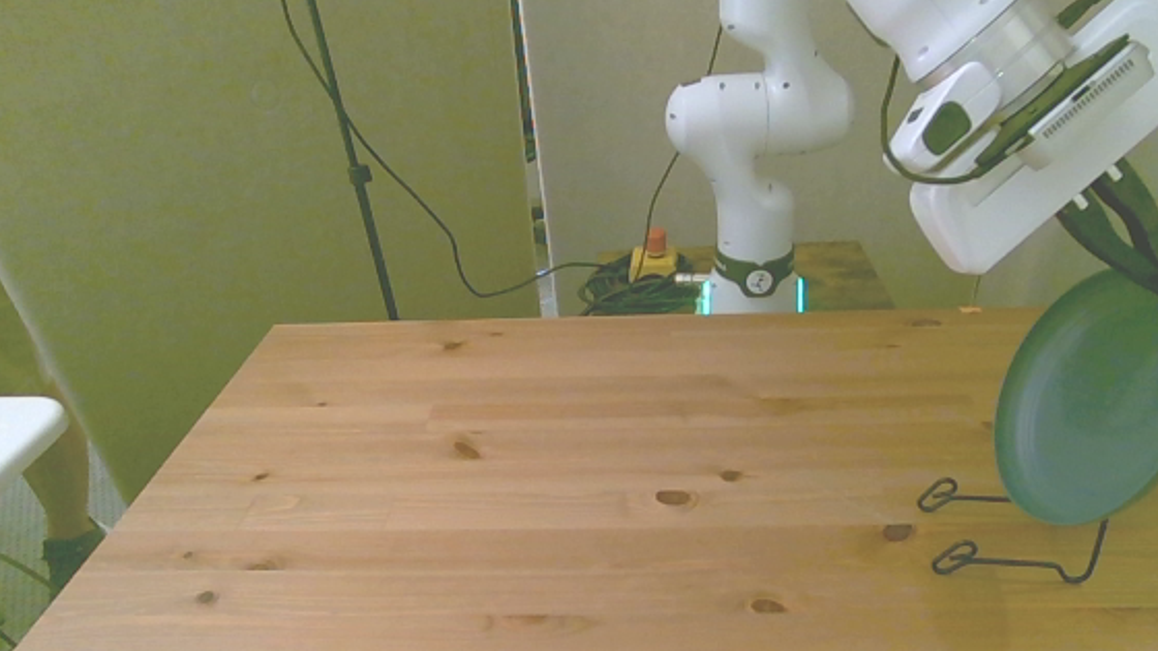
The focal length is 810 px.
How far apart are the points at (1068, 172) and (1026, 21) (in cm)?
10.1
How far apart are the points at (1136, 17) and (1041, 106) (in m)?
0.081
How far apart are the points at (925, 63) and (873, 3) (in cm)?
5.0
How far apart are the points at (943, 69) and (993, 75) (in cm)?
3.0
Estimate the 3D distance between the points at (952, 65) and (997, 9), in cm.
3.8
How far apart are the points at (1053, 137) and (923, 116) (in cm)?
8.4
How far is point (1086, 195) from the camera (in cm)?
53.5
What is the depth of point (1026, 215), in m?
0.532
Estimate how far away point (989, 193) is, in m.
0.530
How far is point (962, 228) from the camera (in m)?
0.534
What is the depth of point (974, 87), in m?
0.498
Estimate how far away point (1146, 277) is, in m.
0.546
